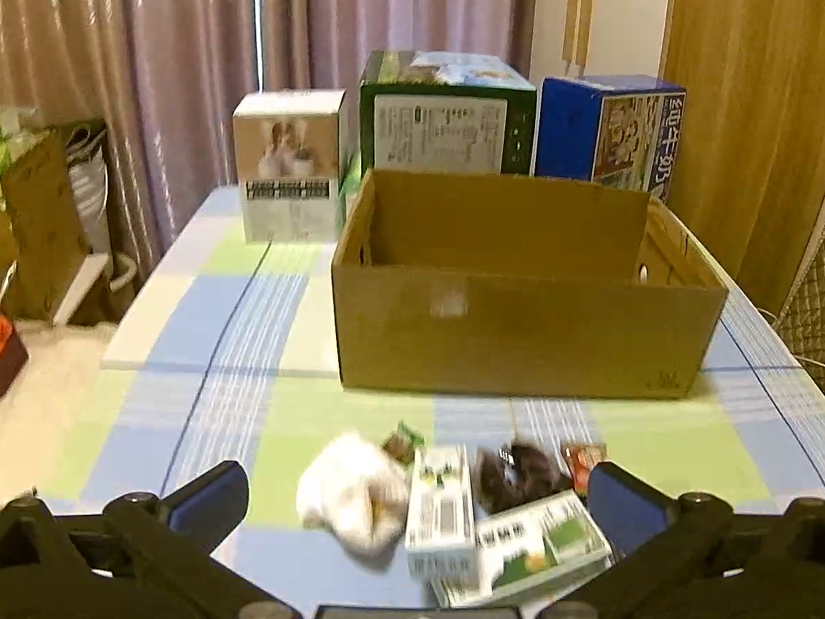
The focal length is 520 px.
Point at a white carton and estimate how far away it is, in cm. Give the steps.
Pixel: (439, 522)
Endpoints: (408, 513), (473, 513)
Apparent size = 473 - 408 = 65 px
Physical size ≈ 3.9 cm
Distance = focal length × physical size / apparent size = 520 × 3.9 / 65 = 31.2 cm
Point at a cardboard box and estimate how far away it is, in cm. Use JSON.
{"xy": [473, 285], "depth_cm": 39.8}
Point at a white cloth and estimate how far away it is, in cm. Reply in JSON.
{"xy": [353, 490], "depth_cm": 32.4}
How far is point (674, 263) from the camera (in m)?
0.497
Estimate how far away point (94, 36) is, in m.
1.197
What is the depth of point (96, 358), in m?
0.877
